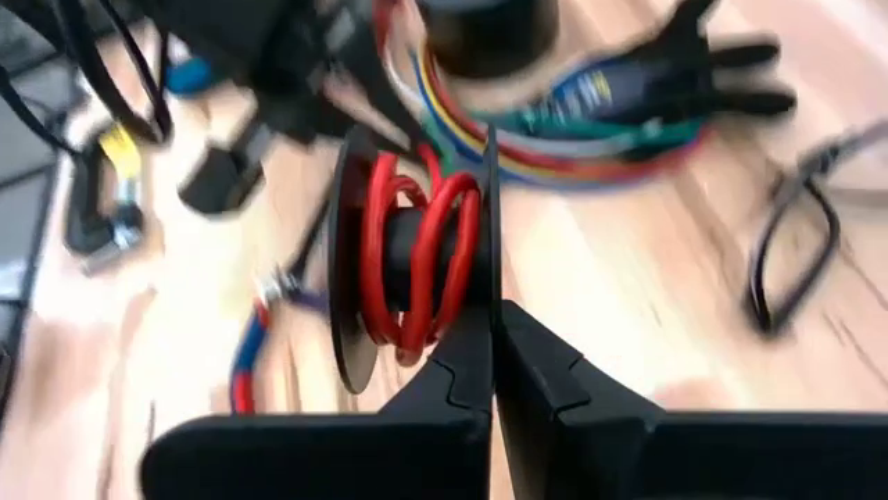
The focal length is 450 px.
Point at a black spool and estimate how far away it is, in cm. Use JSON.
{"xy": [491, 35], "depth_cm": 31.6}
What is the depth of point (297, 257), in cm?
32.4
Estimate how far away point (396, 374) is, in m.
0.281
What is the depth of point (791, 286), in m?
0.240
